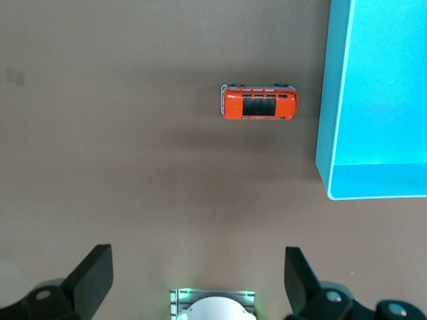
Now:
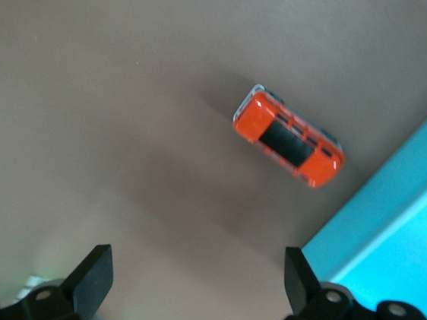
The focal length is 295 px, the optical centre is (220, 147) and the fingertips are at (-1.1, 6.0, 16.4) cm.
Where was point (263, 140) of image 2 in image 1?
[245, 114]
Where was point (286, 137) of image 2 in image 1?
[255, 103]
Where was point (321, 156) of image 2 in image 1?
[282, 99]
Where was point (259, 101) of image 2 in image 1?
[229, 94]
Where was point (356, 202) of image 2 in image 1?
[322, 109]
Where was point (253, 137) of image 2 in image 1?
[239, 116]
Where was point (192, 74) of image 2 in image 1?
[182, 104]
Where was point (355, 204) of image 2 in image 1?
[322, 111]
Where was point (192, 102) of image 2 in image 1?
[193, 120]
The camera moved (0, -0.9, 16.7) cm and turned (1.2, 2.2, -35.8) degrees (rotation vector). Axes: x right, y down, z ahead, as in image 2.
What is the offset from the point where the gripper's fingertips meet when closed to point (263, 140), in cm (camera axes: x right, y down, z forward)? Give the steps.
Match in image 1: (245, 114)
Lens distortion: small
Corrected for the turn = (245, 114) rotated by (-1.2, -2.2, 35.8) degrees = (247, 137)
Shift in x = 247 - 263 = -16 px
Pixels from centre = 247 - 220 = 27 px
Depth = (focal length * move right - pixels from centre * move ahead) / shift = (295 * 0 - 27 * 16.7) / (-16) = (0 - 450.9) / (-16) = -450.9 / (-16) = 28.2 cm
Right of the camera = (x - centre x) * depth / focal length = (263 - 220) * 28.2 / 295 = 4.1 cm
Down from the camera = (y - centre y) * depth / focal length = (140 - 147) * 28.2 / 295 = -0.7 cm
From the fingertips = (right, down, depth) - fingertips = (4.1, -0.7, 28.2) - (-1.1, 6.0, 16.4) = (5.2, -6.7, 11.8) cm
Is that point where the fingertips would close? no
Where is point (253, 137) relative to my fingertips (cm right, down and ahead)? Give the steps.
Match in image 1: (239, 116)
Lens distortion: small, but there's too little parallax to triangulate reliably
Estimated depth ≈ 29.2 cm
Right of the camera = (x - centre x) * depth / focal length = (253 - 220) * 29.2 / 295 = 3.3 cm
Down from the camera = (y - centre y) * depth / focal length = (137 - 147) * 29.2 / 295 = -1.0 cm
From the fingertips = (right, down, depth) - fingertips = (3.3, -1.0, 29.2) - (-1.1, 6.0, 16.4) = (4.4, -7.0, 12.8) cm
Is that point where the fingertips would close? no
